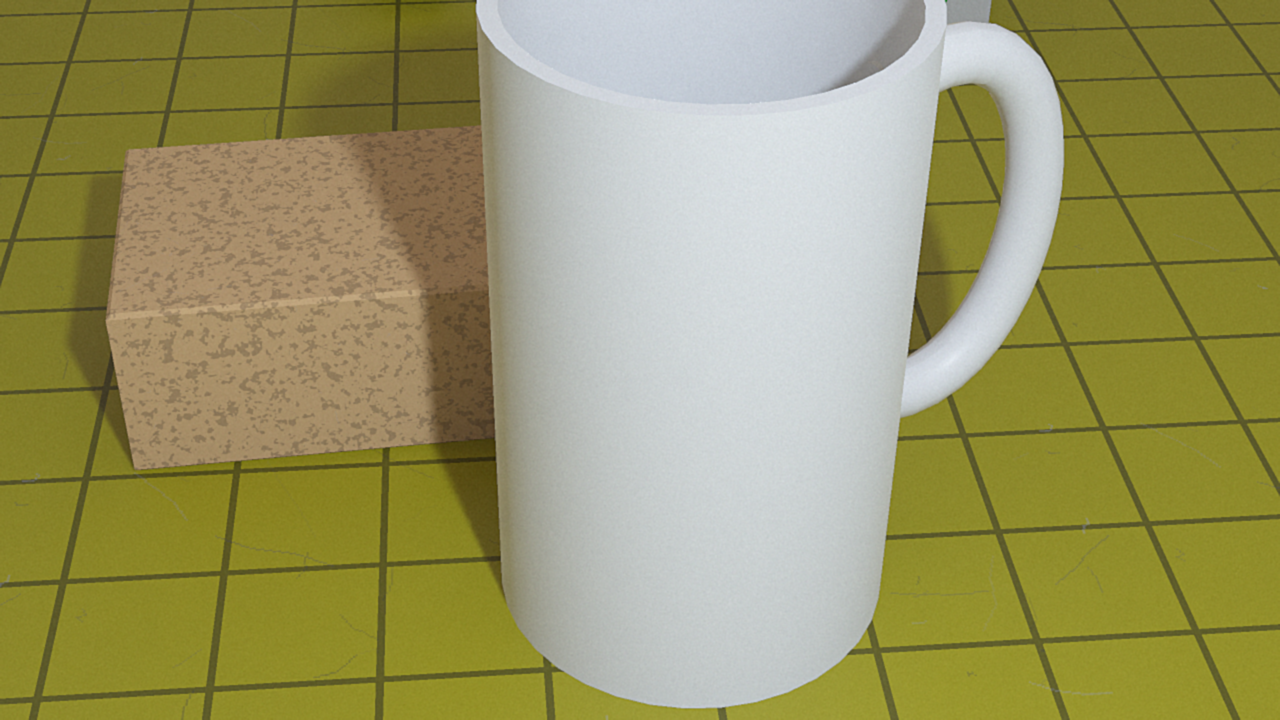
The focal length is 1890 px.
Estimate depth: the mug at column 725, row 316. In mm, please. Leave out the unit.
265

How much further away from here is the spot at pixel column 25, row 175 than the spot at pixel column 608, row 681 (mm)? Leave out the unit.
132

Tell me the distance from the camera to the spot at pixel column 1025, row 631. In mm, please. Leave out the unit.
328

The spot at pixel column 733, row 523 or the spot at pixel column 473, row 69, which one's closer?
spot at pixel column 733, row 523

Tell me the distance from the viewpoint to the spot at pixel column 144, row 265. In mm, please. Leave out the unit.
350

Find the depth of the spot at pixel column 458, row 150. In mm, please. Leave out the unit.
385

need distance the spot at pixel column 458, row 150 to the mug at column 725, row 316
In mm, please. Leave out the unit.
135

